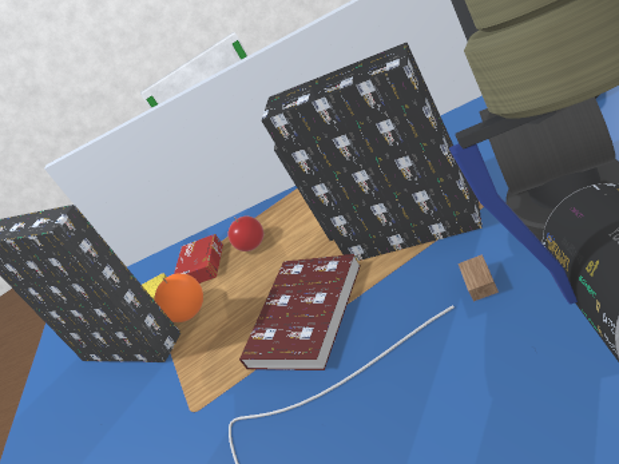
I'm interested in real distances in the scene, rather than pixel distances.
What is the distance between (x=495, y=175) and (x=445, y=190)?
0.464 feet

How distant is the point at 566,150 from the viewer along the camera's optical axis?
77.5cm

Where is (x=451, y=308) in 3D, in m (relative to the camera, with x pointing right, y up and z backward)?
(0.172, -0.092, -0.852)

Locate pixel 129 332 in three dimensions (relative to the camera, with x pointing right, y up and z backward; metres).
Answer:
(-0.270, -0.149, -1.001)

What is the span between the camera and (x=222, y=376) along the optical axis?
95.1 cm

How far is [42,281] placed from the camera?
0.981 meters

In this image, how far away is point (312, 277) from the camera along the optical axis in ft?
3.223

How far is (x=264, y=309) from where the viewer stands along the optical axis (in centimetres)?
97.9

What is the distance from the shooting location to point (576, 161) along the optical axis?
0.785 meters

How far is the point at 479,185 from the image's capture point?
326 mm

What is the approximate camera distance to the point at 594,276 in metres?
0.320

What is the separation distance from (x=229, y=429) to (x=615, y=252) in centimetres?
65.1

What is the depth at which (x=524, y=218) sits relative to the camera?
33.84 inches

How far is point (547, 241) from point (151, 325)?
73.9cm

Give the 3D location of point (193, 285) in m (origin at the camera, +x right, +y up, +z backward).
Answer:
(-0.183, -0.084, -1.055)

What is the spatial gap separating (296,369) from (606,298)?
62.8cm

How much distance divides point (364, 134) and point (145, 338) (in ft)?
1.466

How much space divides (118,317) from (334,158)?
396 millimetres
